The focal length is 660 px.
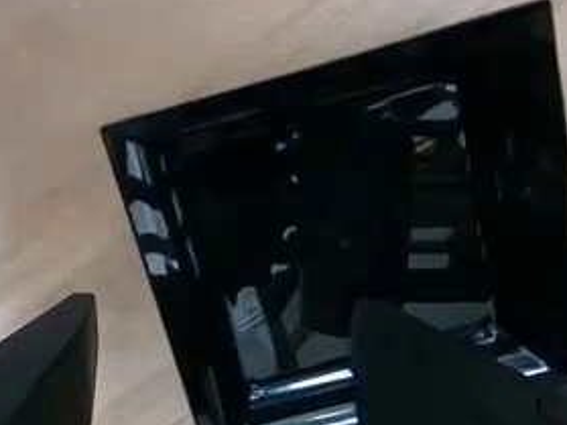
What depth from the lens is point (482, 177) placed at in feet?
0.37

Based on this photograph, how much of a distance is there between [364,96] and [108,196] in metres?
0.04

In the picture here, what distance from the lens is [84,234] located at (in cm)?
10.4

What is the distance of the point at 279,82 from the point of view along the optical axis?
9.9 centimetres

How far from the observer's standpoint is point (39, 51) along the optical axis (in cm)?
9.5

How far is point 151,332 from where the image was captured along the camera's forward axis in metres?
0.11

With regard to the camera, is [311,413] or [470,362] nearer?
[470,362]

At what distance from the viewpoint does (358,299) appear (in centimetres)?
11.7

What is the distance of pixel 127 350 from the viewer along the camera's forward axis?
11.1 cm

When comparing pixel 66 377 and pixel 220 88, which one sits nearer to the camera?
pixel 66 377

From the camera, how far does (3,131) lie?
0.10 metres

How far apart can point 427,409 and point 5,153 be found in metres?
0.07

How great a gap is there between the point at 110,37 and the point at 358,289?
59 millimetres

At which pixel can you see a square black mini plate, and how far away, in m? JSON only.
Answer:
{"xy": [356, 232], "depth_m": 0.113}

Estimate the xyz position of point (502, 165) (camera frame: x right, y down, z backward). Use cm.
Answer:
(3.3, -0.7, -10.9)

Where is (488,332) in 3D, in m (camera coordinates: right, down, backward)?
(0.035, 0.021, -0.121)
